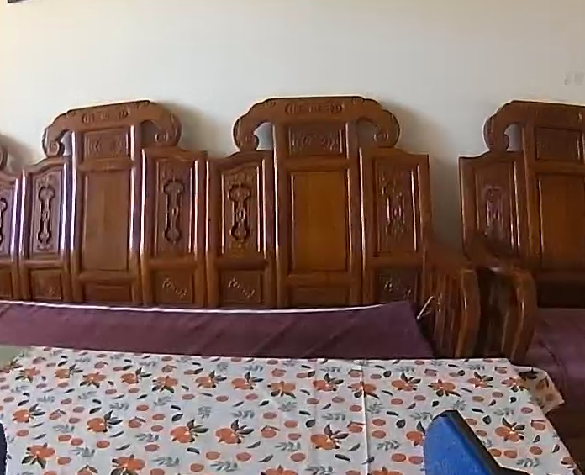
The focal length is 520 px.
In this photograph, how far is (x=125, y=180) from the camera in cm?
167.7

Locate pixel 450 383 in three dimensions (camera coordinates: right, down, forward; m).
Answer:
(0.284, 0.249, 0.855)

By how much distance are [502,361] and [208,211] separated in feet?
3.402

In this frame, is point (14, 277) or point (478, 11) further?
point (14, 277)

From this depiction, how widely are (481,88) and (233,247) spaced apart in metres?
0.972

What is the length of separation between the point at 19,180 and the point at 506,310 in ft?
5.463

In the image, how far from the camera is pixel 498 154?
1566mm

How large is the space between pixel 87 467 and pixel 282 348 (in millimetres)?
700

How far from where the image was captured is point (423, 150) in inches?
64.49

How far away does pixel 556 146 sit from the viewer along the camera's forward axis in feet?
5.045

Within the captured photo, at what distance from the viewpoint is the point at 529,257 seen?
1.538 m

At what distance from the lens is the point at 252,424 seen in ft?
2.428

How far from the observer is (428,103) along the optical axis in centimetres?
161.2

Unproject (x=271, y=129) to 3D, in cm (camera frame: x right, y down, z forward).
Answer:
(-6.4, -34.5, 164.1)

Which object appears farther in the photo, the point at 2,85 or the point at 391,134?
the point at 2,85

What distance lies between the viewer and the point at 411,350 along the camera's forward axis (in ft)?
4.072

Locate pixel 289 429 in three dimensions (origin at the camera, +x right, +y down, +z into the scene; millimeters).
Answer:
(1, 282, 731)

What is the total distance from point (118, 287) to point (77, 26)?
3.172ft

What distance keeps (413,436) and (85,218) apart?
54.28 inches

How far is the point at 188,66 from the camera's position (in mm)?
1663

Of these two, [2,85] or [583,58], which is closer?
[583,58]
